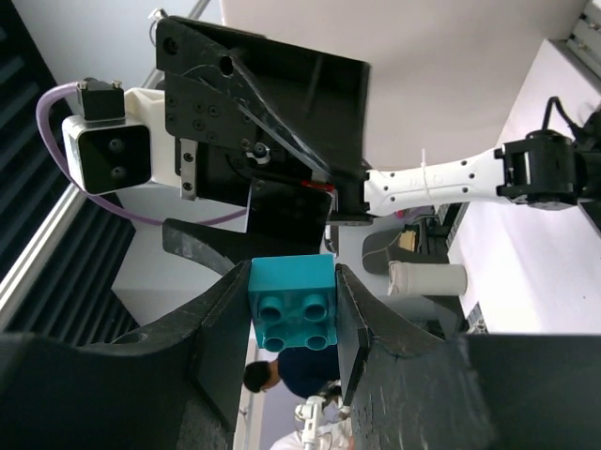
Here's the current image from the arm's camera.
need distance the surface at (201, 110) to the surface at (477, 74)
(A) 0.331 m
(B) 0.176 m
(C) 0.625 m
C

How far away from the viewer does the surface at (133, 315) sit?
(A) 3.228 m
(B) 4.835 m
A

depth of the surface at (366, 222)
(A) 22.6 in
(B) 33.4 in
A

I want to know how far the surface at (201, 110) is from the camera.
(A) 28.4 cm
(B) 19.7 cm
B

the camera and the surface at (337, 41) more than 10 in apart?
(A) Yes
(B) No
A

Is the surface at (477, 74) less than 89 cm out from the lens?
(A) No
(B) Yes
B

